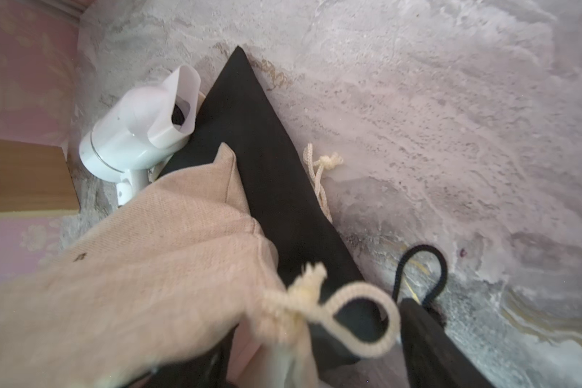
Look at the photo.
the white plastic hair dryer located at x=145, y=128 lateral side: Left.
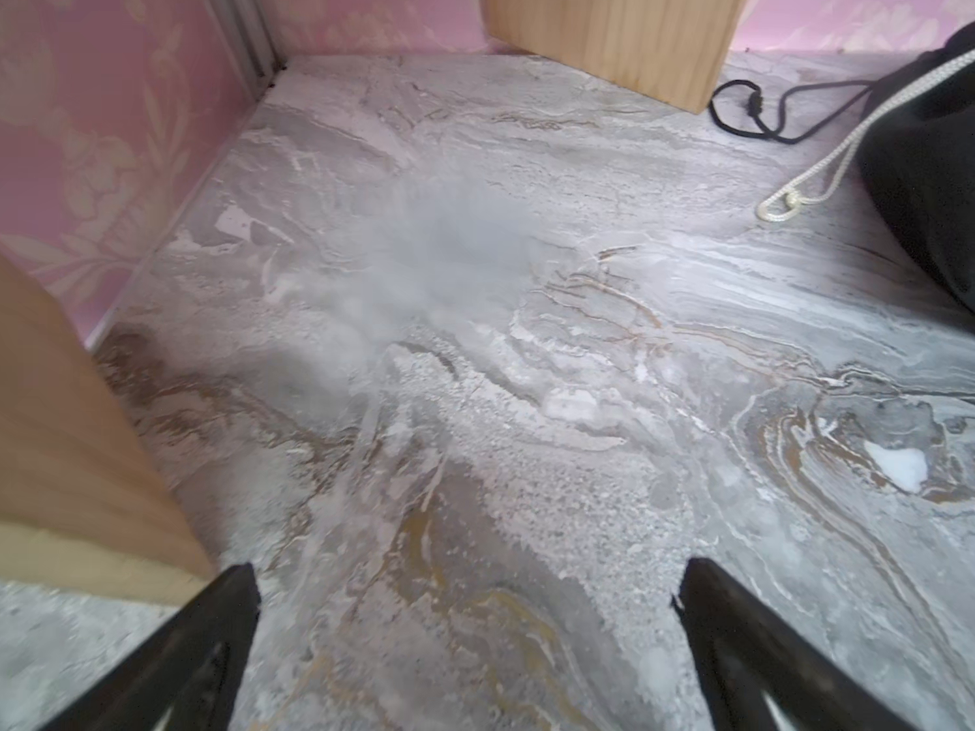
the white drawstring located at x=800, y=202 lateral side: Right.
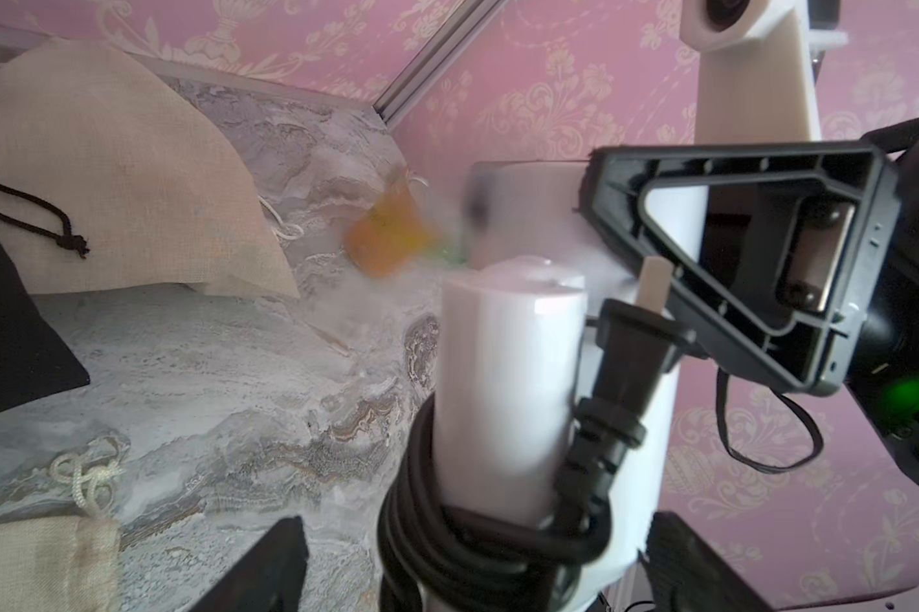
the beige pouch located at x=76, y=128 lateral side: Left.
